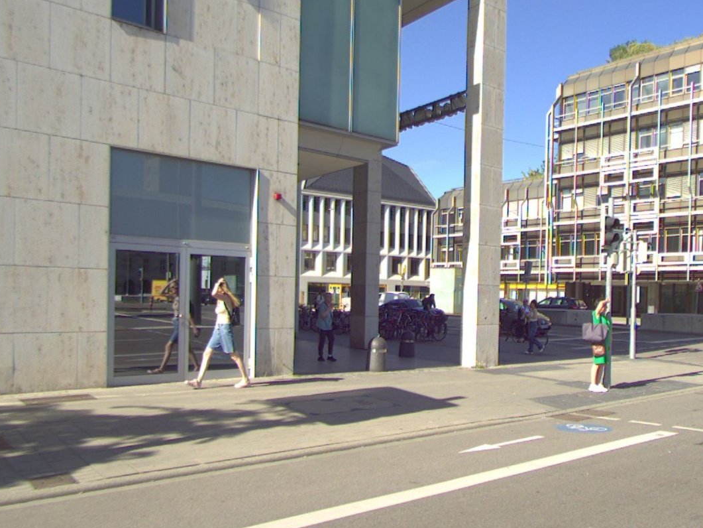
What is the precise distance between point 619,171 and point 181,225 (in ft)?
165

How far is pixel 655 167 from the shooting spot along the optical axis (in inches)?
2027

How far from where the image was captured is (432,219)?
73600 millimetres

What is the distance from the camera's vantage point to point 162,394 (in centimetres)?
952

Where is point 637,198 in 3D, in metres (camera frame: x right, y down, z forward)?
(22.77, -4.98, 51.34)

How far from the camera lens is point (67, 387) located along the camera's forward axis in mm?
9836

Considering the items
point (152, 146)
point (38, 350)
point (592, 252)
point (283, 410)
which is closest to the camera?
point (283, 410)

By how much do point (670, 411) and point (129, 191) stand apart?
8873 mm

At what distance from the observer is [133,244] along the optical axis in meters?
10.6

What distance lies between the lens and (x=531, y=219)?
210 feet

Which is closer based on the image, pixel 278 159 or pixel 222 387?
pixel 222 387

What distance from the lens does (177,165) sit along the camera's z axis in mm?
11045

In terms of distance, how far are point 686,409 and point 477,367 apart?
5361 millimetres

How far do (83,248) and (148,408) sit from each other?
9.24 ft

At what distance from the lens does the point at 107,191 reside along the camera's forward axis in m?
10.3

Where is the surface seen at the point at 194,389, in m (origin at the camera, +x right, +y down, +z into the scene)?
(-2.34, 1.82, 9.95)

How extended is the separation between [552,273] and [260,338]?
49636 mm

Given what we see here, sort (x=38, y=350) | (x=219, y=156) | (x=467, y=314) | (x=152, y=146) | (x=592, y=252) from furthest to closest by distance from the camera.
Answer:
(x=592, y=252), (x=467, y=314), (x=219, y=156), (x=152, y=146), (x=38, y=350)

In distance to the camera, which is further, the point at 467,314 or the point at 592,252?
the point at 592,252

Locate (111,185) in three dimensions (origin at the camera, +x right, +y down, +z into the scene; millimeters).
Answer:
(-3647, -1145, 10441)

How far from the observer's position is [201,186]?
11302 millimetres

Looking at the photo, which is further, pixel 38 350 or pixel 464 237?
pixel 464 237

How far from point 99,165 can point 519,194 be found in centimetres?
5915
